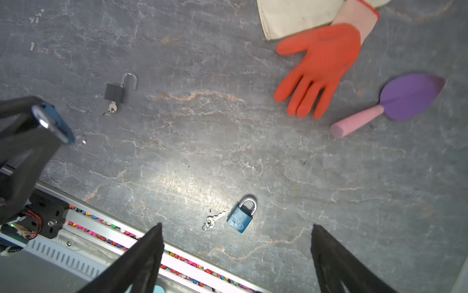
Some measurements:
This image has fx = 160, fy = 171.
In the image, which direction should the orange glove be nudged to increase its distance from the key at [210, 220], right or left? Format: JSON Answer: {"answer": "right"}
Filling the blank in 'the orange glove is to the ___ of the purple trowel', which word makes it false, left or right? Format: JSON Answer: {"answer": "right"}
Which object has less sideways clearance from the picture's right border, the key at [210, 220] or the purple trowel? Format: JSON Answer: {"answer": "the purple trowel"}
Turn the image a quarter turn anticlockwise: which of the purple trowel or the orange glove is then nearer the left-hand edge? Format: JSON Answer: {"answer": "the orange glove"}
